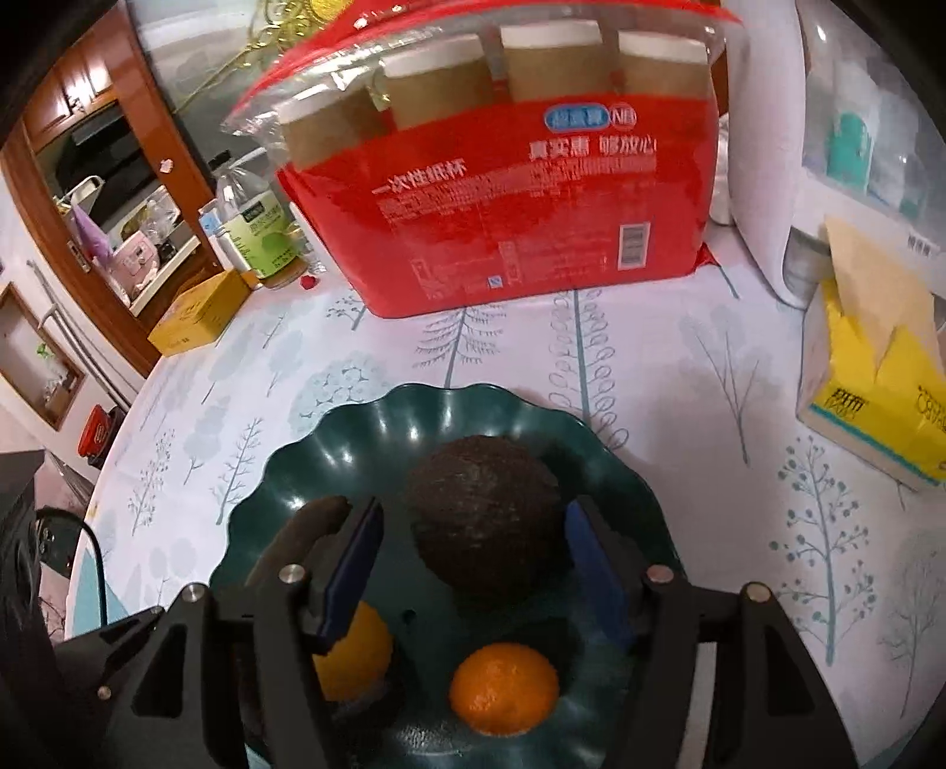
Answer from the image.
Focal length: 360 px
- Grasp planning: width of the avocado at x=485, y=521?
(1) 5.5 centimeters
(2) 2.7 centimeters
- 1
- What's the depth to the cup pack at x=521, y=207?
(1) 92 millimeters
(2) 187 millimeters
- 2
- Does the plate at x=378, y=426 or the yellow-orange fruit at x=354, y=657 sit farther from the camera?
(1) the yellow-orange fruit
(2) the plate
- 2
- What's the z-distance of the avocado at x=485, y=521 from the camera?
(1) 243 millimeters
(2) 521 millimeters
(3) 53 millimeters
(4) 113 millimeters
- 4
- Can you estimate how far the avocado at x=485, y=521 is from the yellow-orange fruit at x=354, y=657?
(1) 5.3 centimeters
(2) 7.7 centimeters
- 2
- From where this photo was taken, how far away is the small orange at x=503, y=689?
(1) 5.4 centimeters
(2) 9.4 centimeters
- 2
